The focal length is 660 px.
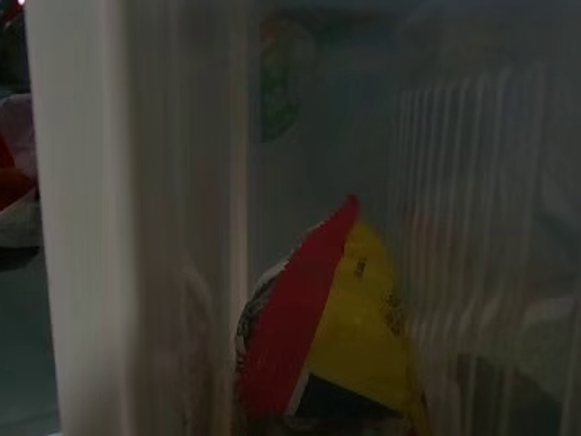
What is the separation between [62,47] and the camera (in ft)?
0.169

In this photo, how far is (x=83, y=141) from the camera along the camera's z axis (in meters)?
0.053

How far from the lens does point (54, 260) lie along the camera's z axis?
0.055 m

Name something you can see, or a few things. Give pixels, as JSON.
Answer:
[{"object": "container", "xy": [325, 290]}]

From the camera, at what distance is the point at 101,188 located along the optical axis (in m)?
0.054

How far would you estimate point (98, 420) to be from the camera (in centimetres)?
5.7

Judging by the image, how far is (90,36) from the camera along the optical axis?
0.052 m
